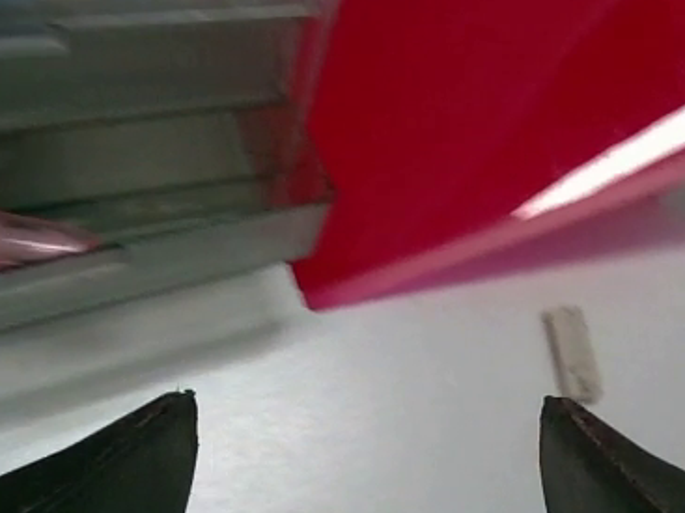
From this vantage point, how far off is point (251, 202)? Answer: 371 millimetres, roughly.
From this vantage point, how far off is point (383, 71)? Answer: 437 millimetres, roughly.
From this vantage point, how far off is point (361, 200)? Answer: 411 millimetres, roughly.
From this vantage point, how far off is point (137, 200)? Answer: 347 millimetres, roughly.
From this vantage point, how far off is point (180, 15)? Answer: 264 millimetres, roughly.
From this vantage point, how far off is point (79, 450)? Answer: 112 millimetres, roughly.
